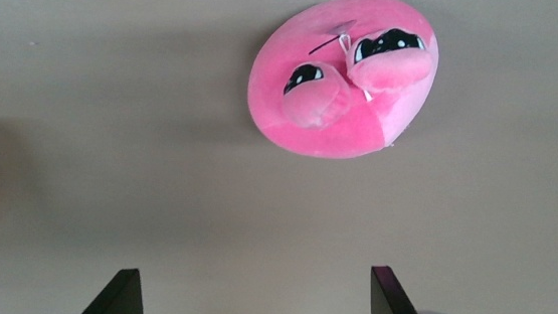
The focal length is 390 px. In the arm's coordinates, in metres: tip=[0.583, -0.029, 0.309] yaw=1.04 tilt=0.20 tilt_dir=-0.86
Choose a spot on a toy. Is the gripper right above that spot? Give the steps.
Toy: pixel (342, 77)
Spot straight below the gripper: (282, 131)
Offset right in the image ≈ 0.046 m
Offset up in the image ≈ 0.057 m
Image right, in the arm's axes = (cos(yaw), sin(yaw)) = (cos(1.04), sin(1.04)) = (0.506, 0.862)
Image up, in the arm's axes = (-sin(yaw), cos(yaw)) = (-0.862, 0.506)
Move = offset right · image right + offset up · image up = 0.046 · (0.506, 0.862) + 0.057 · (-0.862, 0.506) = (-0.026, 0.068) m
Target = tip + move = (0.583, -0.029) + (-0.026, 0.068) = (0.557, 0.039) m
Length of the move = √((-0.026)² + 0.068²) = 0.073 m
Lined up (within 0.02 m)? 0.073 ≥ 0.02, so no
